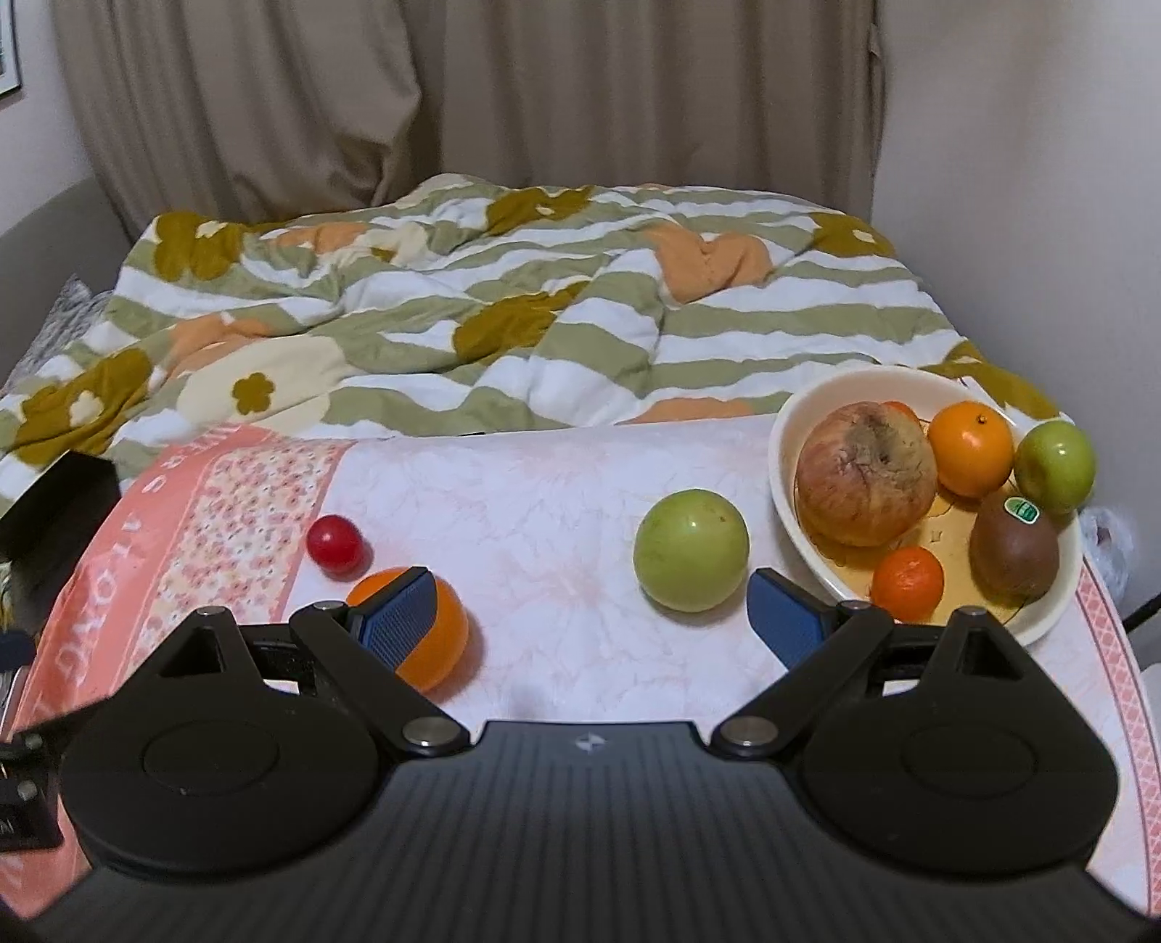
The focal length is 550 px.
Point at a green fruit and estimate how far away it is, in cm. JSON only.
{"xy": [691, 548], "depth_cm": 22.0}
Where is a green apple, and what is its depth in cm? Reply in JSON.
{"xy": [1053, 456], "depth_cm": 20.6}
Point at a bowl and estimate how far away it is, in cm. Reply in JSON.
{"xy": [925, 391], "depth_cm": 30.5}
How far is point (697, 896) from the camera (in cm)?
3.4
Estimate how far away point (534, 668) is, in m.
0.227
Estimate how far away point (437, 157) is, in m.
1.188
